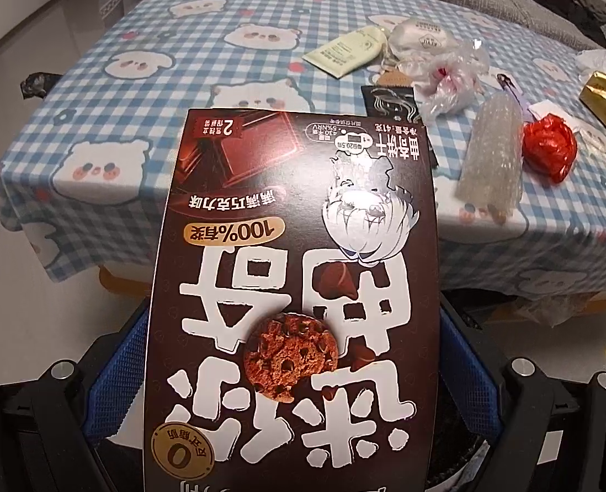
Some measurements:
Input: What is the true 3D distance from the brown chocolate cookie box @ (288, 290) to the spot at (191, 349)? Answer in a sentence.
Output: The distance is about 0.032 m.
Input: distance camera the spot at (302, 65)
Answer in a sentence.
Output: I'd say 0.352 m.
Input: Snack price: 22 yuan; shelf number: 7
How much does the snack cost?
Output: The snack costs 22 yuan.
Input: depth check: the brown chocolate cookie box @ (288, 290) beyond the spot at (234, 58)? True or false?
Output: False.
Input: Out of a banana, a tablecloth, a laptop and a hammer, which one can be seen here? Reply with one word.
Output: Tablecloth
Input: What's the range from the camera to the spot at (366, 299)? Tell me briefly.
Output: Looks like 0.095 m.
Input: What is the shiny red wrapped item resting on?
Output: On the checkered tablecloth
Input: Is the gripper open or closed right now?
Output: The gripper is open, with its jaws spread apart on either side of the box.
